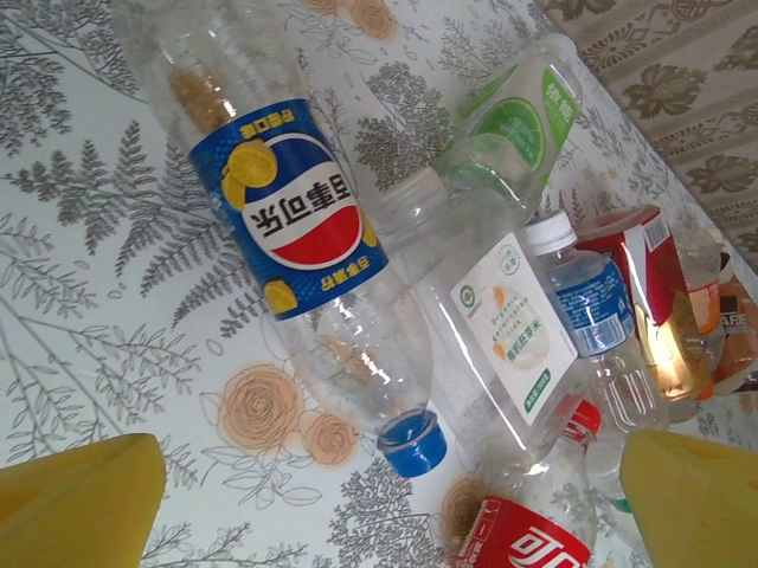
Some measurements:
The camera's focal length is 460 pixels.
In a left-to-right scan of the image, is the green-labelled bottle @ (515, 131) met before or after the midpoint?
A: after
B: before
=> A: after
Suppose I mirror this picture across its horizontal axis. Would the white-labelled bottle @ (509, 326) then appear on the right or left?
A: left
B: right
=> B: right
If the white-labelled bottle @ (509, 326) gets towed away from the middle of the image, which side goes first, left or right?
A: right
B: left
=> A: right
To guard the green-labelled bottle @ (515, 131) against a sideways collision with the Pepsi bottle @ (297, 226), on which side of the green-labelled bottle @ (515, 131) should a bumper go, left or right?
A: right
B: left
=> B: left
